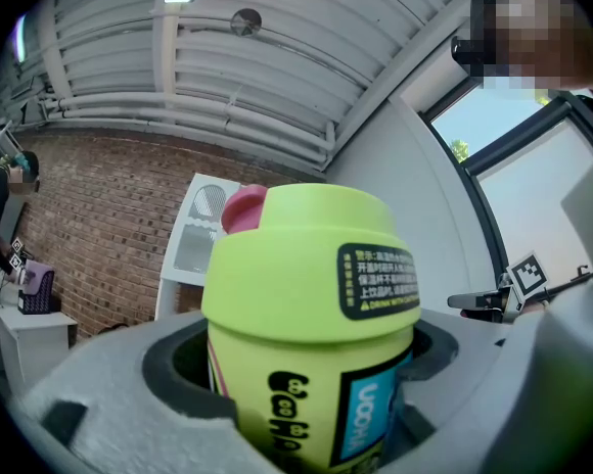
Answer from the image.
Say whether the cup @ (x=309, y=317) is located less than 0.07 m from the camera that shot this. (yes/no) yes
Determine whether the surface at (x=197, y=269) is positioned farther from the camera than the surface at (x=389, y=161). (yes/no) no
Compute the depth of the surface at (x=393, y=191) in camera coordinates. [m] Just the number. 0.880
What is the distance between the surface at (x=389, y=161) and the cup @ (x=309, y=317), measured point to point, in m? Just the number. 1.238
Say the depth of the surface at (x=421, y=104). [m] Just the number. 0.771
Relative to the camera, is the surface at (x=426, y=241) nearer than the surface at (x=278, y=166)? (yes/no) yes
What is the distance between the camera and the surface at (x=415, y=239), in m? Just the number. 0.699
